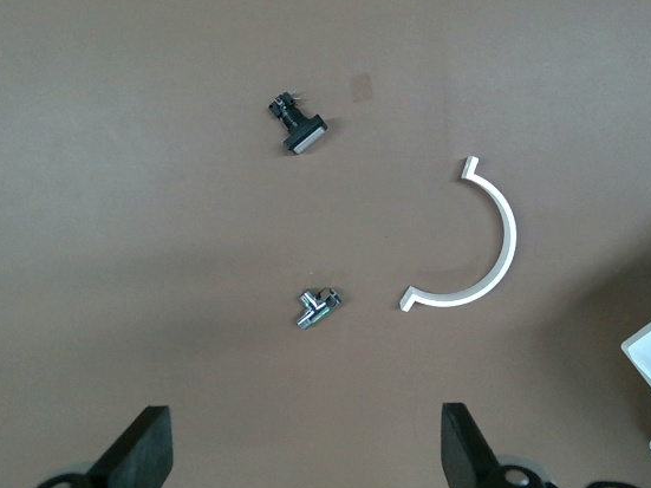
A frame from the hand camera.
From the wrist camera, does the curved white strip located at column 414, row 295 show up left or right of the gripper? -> right
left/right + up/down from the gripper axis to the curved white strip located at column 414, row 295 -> right by 3.9 inches, then down by 1.4 inches
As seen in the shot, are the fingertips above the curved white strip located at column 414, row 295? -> no
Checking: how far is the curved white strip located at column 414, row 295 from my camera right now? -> about 21.3 inches
